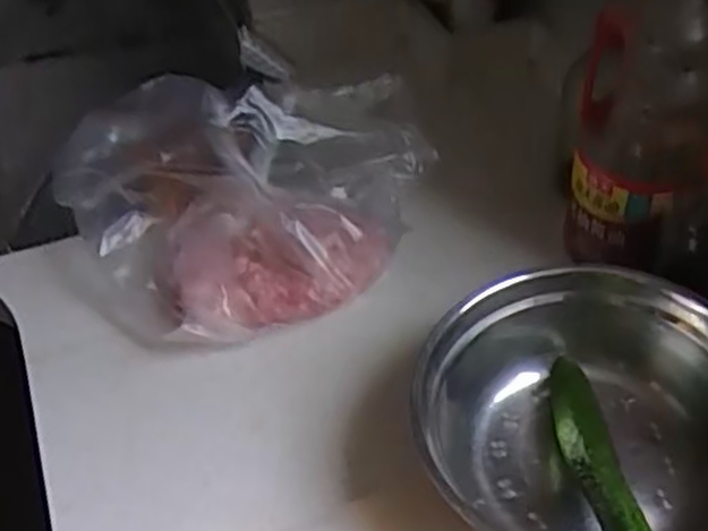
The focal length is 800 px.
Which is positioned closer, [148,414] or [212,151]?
[148,414]

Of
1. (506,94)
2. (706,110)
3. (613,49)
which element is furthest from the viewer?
(506,94)

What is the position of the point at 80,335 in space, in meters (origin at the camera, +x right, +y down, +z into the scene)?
(-0.231, 0.064, 0.736)

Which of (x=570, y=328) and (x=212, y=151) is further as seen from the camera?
(x=212, y=151)

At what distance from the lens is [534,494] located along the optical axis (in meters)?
0.572

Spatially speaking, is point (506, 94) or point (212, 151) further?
point (506, 94)

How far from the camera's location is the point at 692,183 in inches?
24.52

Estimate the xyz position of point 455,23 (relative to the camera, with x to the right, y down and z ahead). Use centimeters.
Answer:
(16.3, -36.6, 125.6)

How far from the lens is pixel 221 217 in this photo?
30.44 inches

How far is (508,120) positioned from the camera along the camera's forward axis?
1.269 m

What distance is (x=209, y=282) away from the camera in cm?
70.8

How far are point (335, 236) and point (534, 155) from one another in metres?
0.647

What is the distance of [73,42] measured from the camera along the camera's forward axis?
4.356 feet

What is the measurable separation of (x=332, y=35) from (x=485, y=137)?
0.299m

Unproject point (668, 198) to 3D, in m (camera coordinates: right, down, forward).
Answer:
(0.263, -0.057, 0.641)

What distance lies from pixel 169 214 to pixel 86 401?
0.187 m

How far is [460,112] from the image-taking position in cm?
133.4

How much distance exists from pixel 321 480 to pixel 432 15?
0.834 m

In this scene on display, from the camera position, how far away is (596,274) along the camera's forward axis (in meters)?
0.624

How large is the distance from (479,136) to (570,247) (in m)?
0.607

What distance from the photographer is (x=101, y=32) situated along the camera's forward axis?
4.436 feet

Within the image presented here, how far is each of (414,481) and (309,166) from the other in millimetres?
330

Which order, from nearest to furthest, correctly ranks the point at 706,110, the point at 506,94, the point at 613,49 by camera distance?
the point at 706,110
the point at 613,49
the point at 506,94
